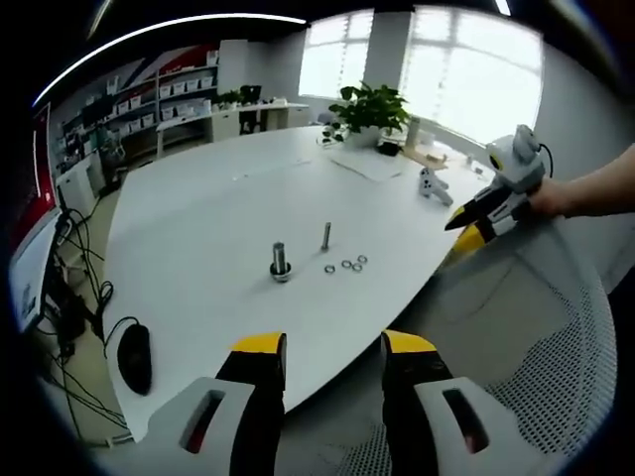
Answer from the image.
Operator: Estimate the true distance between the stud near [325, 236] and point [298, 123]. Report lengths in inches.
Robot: 133.2 inches
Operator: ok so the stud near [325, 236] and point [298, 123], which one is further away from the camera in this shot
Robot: point [298, 123]
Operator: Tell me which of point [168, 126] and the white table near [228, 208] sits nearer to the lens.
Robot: the white table near [228, 208]
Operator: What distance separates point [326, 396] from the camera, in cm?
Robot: 20.9 centimetres
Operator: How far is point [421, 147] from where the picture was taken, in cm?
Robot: 126.7 centimetres
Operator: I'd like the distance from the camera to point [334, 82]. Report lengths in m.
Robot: 2.834 metres
